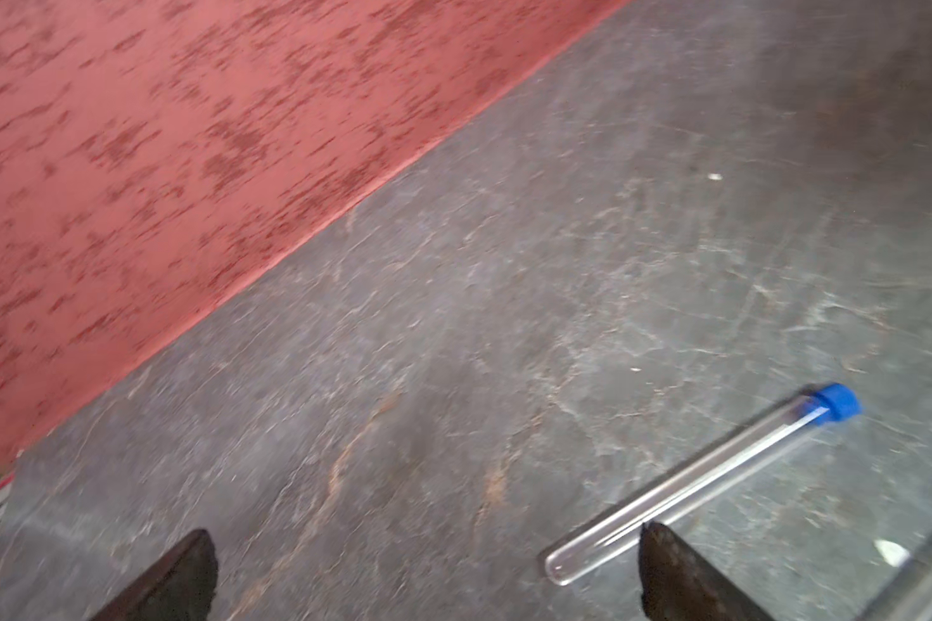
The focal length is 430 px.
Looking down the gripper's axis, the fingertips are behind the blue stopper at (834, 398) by 9.9 cm.
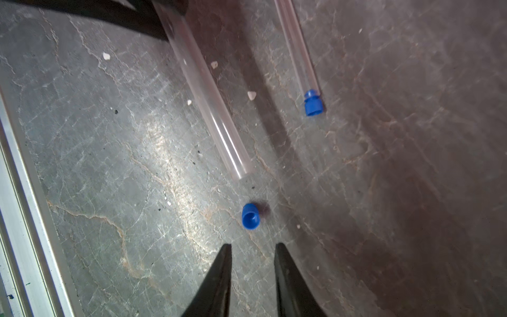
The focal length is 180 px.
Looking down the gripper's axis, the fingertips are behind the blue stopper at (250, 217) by 6.1 cm.
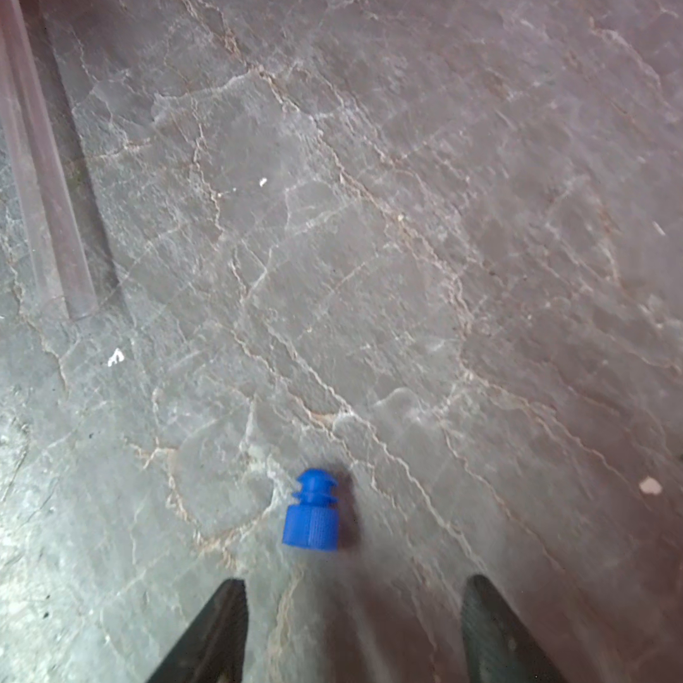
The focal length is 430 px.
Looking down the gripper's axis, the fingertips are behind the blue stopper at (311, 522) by 2.5 cm.
